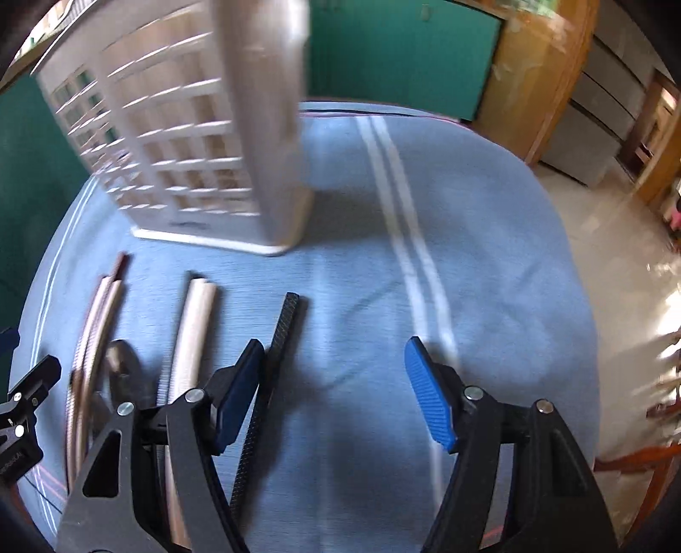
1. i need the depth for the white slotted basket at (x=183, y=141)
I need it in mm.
~88 mm
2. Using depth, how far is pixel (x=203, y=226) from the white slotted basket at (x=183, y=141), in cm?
~6.4 cm
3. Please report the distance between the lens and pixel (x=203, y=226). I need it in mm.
~143 mm
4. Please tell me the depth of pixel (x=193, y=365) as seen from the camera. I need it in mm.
~112 mm
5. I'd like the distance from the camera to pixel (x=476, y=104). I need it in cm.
~109.6 cm
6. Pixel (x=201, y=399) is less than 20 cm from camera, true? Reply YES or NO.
YES
